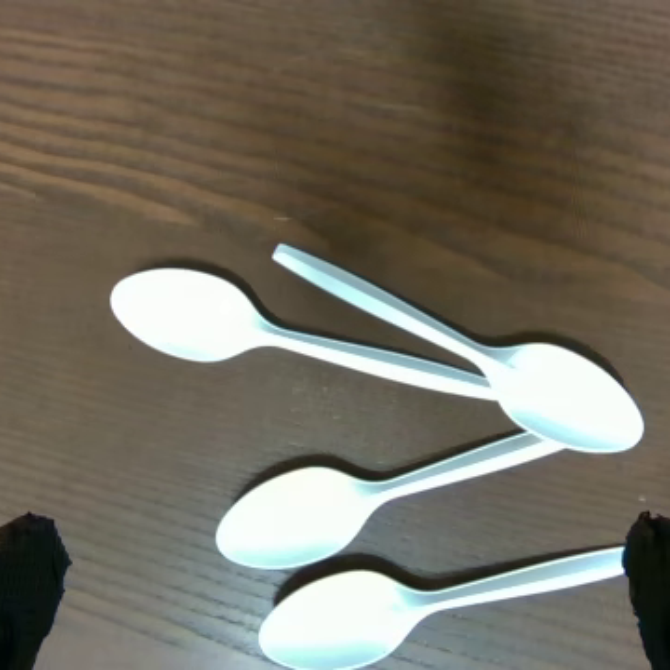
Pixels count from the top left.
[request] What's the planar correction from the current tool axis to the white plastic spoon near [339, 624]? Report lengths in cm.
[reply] right by 0.1 cm, down by 14.2 cm
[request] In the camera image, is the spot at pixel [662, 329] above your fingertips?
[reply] yes
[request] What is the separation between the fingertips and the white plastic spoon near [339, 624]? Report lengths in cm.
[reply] 17.3 cm
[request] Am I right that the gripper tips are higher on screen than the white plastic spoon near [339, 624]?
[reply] yes
